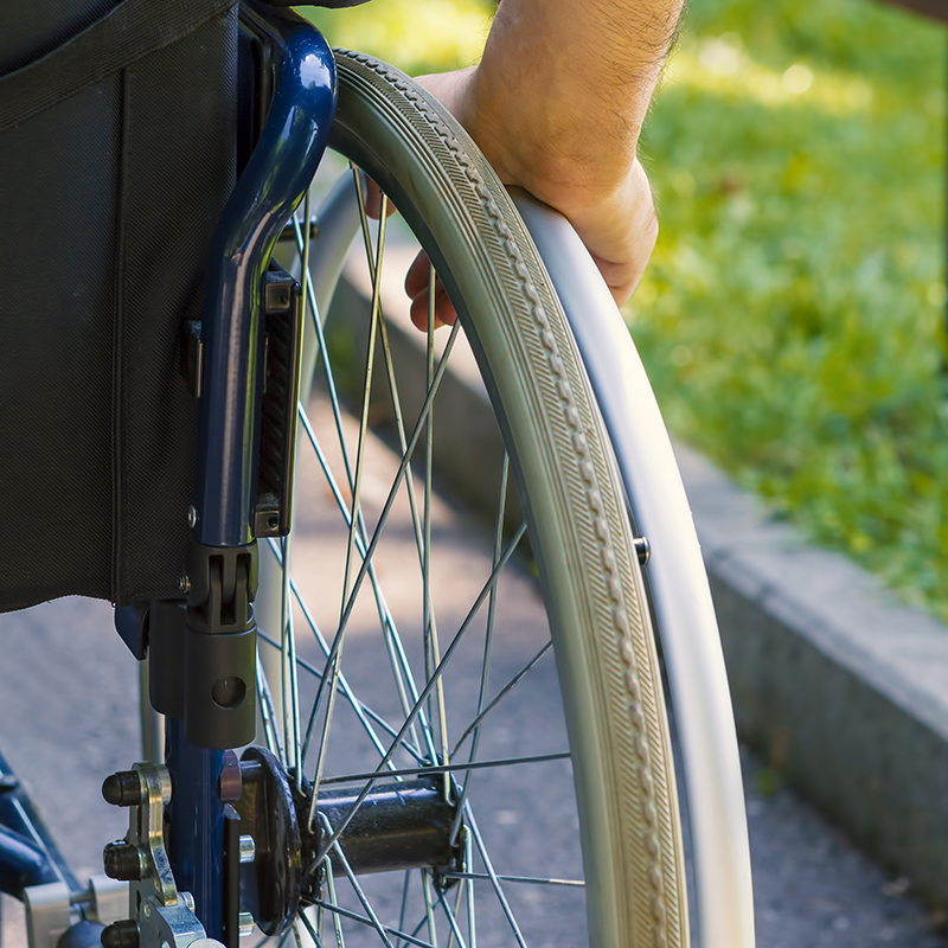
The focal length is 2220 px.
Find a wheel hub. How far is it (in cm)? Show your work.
Position in the image: (354, 849)
Edges: (255, 844), (454, 820)
Size in pixels = √((454 − 255)² + (844 − 820)²) = 200 px
Real size ≈ 7.9 cm
Distance = focal length × real size / size in pixels = 2220 × 7.9 / 200 = 87.7 cm
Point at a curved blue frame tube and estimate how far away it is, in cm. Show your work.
Position in the image: (238, 395)
Edges: (210, 935), (288, 18)
Size in pixels = √((288 − 210)² + (935 − 18)²) = 920 px
Real size ≈ 31.9 cm
Distance = focal length × real size / size in pixels = 2220 × 31.9 / 920 = 77.0 cm
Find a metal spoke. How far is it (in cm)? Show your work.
Position in the image: (356, 498)
Edges: (318, 782), (384, 199)
Size in pixels = √((384 − 318)² + (782 − 199)²) = 587 px
Real size ≈ 22.9 cm
Distance = focal length × real size / size in pixels = 2220 × 22.9 / 587 = 86.6 cm
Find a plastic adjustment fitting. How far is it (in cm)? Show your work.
Position in the image: (219, 647)
Edges: (219, 747), (222, 548)
Size in pixels = √((222 − 219)² + (747 − 548)²) = 199 px
Real size ≈ 7.1 cm
Distance = focal length × real size / size in pixels = 2220 × 7.1 / 199 = 79.2 cm
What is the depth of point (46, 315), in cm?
76.6
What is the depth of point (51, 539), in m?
0.794
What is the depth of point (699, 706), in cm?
73.0
